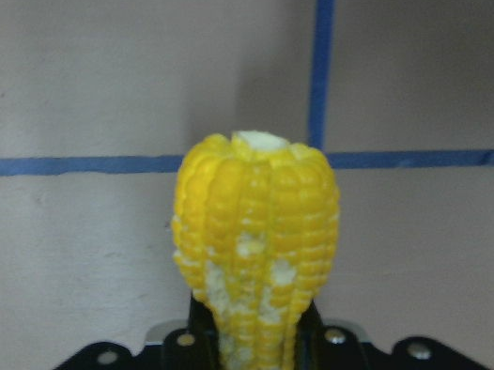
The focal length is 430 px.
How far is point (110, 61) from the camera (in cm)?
23.0
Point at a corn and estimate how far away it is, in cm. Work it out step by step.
Location: (254, 222)
Endpoints: (177, 250), (334, 250)
Apparent size = 334 - 177 = 157 px
True size ≈ 5.1 cm
Distance from the camera = focal length * true size / apparent size = 430 * 5.1 / 157 = 14.0 cm
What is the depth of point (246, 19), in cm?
22.8
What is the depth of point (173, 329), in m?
0.137
